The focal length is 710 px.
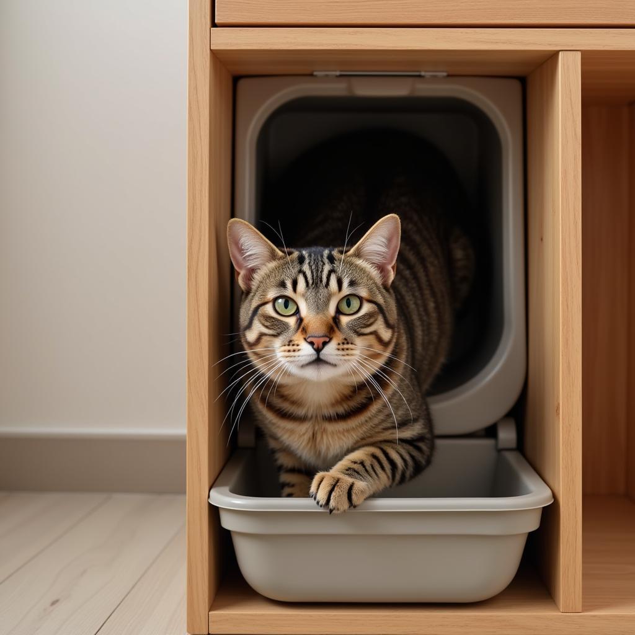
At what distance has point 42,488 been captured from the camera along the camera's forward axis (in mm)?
1713

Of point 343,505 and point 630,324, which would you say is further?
point 630,324

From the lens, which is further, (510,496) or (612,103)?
(612,103)

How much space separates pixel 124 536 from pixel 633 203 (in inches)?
49.9

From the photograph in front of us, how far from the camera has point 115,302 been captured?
67.7 inches

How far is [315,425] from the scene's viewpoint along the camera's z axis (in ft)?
3.67

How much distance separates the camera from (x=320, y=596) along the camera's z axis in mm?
995

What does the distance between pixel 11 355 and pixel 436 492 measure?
109cm

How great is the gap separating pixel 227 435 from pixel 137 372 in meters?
0.62

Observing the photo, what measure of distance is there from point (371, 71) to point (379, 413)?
0.55m

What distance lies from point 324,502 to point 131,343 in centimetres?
93

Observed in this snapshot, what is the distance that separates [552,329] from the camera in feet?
3.43

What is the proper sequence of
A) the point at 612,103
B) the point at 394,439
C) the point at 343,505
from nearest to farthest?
the point at 343,505, the point at 394,439, the point at 612,103

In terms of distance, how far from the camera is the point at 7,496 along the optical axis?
167cm

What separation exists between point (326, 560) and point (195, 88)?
68 centimetres

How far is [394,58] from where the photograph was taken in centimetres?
105

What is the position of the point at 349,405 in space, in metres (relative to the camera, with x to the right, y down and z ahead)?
(0.05, 0.14, 1.11)

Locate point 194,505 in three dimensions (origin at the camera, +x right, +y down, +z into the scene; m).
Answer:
(-0.17, 0.26, 0.99)

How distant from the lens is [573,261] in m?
0.99

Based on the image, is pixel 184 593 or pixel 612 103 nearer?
pixel 184 593

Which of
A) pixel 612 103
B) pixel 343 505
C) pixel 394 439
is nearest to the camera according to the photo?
pixel 343 505

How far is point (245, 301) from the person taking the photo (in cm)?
113

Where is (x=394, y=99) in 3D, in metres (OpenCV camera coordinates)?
(0.16, -0.45, 1.45)
